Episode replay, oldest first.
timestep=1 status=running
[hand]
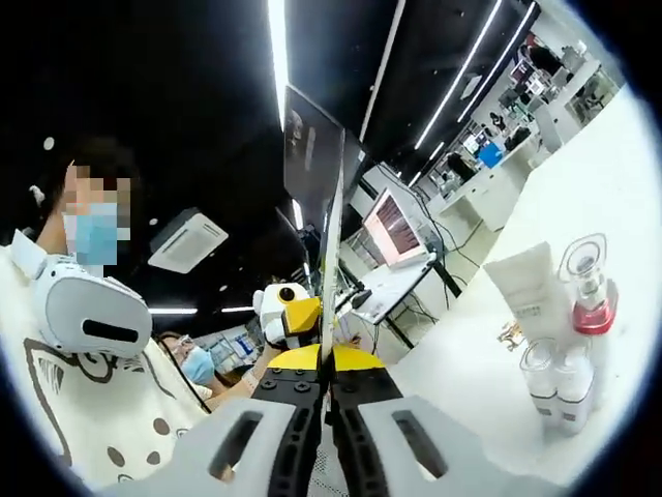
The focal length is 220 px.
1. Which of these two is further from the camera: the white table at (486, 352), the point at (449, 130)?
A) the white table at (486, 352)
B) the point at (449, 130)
B)
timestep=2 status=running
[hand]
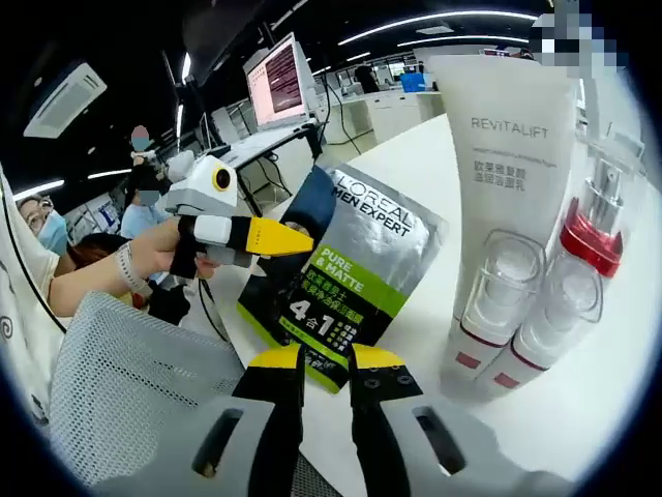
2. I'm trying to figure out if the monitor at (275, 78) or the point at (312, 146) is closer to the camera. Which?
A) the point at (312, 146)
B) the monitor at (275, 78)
B)
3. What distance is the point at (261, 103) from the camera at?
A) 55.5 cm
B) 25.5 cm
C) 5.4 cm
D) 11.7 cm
A)
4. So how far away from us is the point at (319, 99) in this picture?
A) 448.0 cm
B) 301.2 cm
B)
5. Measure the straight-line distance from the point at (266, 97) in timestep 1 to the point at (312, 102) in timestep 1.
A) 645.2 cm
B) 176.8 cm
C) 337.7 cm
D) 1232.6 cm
B)
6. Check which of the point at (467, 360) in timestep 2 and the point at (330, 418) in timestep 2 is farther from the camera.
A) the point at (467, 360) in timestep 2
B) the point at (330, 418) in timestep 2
B)
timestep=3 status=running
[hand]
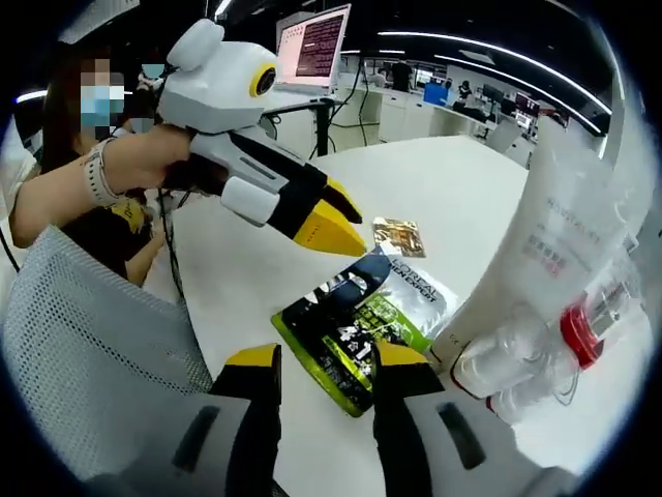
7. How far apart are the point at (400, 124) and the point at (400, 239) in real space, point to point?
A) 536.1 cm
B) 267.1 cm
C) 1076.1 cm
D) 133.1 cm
B)
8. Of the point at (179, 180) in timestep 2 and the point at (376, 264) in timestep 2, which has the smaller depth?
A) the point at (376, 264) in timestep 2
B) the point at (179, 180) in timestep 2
A)
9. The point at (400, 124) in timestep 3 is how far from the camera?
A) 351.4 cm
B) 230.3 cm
B)
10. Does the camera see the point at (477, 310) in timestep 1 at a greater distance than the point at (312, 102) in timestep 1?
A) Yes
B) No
B)
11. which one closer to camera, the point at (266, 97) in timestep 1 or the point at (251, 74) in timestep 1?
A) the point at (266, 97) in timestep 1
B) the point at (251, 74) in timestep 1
B)
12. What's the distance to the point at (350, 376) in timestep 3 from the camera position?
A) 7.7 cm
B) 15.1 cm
B)
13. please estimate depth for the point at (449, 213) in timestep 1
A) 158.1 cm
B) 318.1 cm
B)
